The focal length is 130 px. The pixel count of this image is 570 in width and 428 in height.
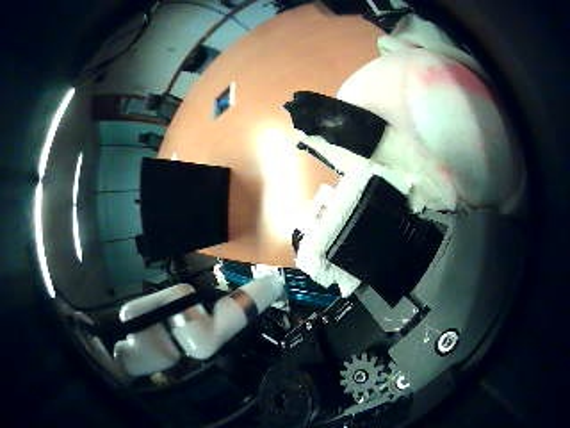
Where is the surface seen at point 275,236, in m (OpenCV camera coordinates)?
(-0.018, 0.071, 0.360)

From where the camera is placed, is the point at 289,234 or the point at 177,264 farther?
the point at 177,264

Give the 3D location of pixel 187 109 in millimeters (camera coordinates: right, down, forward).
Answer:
(-761, -817, 769)

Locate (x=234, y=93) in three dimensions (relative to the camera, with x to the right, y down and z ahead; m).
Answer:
(-0.199, -0.490, 0.427)

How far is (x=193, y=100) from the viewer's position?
71.2cm

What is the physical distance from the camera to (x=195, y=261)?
2.910 metres

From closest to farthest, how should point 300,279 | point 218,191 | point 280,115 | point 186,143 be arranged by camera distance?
point 280,115
point 300,279
point 218,191
point 186,143

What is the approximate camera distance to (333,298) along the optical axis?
0.318 metres

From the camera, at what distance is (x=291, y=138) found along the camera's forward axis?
12.20 inches

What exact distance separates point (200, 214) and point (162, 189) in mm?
135

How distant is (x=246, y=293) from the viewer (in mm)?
316

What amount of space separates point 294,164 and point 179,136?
1.165 m

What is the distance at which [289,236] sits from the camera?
0.336 m

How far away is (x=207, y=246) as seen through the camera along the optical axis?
0.409 m

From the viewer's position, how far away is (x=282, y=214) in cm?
34.2

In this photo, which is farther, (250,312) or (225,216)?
(225,216)

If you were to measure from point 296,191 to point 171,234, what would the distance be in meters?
0.358

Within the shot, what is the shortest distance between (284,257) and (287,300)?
0.585 ft

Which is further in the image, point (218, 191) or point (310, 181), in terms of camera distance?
point (218, 191)

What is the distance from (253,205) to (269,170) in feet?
0.381

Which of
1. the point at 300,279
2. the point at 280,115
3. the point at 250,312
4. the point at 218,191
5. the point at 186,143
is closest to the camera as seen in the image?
the point at 250,312

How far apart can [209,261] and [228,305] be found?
2.655 metres

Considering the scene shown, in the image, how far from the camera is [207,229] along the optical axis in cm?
40.1
